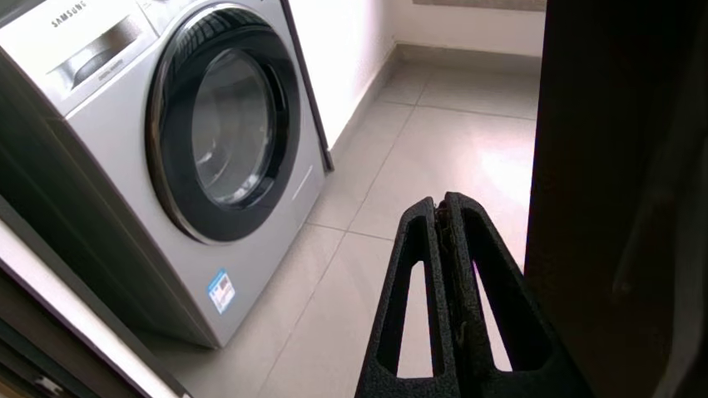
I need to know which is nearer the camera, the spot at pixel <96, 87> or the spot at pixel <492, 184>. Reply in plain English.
Looks like the spot at pixel <96, 87>.
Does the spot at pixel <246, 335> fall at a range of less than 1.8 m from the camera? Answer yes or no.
Yes.
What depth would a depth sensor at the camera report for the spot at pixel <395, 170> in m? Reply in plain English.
Somewhere near 1.59 m.
